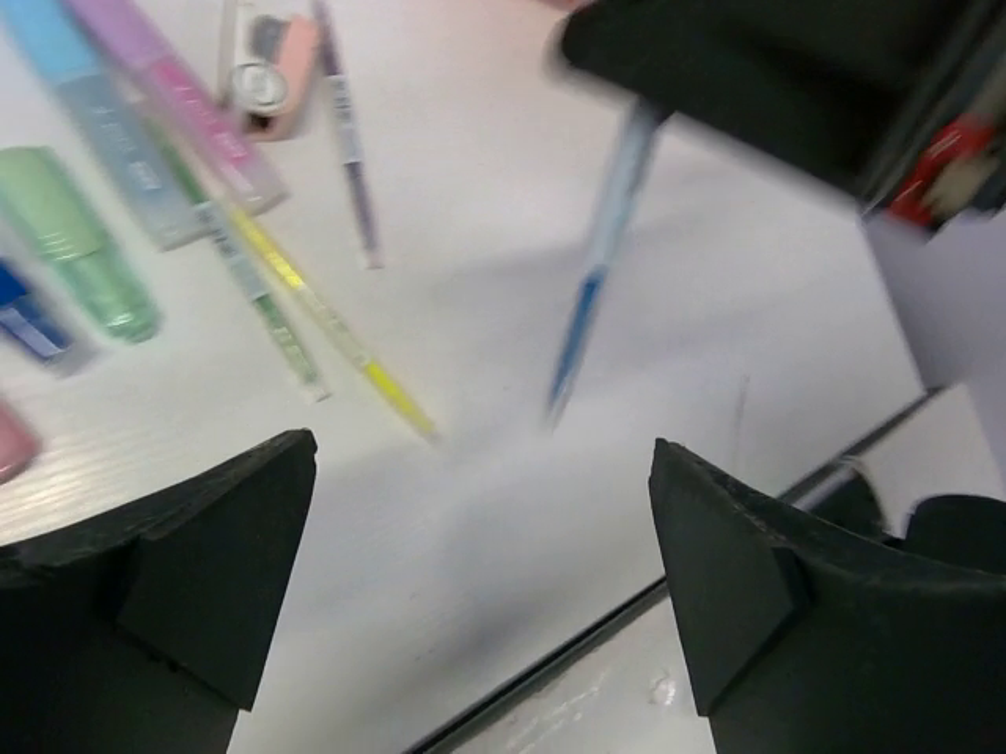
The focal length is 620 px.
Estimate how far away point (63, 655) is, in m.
0.067
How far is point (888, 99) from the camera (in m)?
0.130
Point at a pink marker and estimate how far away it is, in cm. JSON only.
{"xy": [117, 22], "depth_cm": 26.1}
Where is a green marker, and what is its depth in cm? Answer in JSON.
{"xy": [208, 211], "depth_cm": 27.6}
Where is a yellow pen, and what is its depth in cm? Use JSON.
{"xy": [257, 236], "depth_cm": 28.4}
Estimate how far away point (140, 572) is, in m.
0.080
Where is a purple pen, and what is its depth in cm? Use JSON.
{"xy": [348, 132], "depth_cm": 31.5}
